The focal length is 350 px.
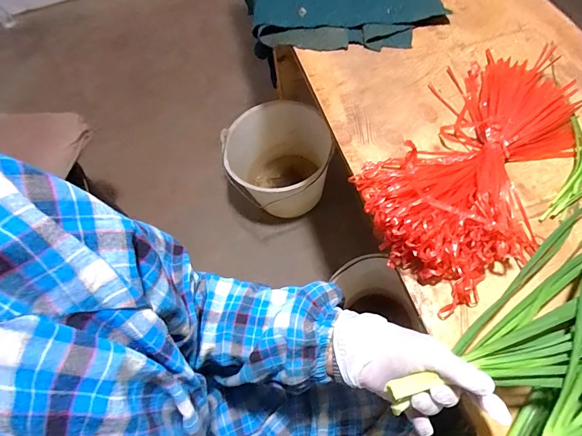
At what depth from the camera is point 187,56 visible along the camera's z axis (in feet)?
5.348

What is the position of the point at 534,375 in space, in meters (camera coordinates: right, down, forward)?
(0.214, 0.138, 0.296)

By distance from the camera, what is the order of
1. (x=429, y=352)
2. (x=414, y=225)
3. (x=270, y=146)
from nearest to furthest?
(x=429, y=352), (x=414, y=225), (x=270, y=146)

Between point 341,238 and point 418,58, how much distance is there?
0.596m

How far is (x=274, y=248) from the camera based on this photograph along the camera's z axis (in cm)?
111.9

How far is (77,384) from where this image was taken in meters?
0.186

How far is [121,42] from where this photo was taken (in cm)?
157.2

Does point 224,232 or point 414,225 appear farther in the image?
point 224,232

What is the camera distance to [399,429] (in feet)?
1.492

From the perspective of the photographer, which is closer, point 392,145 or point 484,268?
point 484,268

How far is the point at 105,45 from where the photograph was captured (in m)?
1.593

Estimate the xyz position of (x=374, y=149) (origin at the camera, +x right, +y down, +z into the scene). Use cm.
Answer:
(12.1, -9.9, 50.1)

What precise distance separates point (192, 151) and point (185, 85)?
393mm

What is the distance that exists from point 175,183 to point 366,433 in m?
1.131

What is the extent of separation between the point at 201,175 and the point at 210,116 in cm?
34.8

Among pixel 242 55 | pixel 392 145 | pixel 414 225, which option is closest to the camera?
pixel 414 225

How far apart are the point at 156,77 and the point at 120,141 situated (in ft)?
1.233

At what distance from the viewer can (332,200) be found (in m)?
1.057

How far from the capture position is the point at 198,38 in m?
1.624

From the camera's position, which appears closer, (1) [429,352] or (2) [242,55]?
(1) [429,352]

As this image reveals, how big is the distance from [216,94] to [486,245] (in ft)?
4.583

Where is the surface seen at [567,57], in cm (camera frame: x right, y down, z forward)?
(43.4, -25.1, 52.3)

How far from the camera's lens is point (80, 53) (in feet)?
5.232
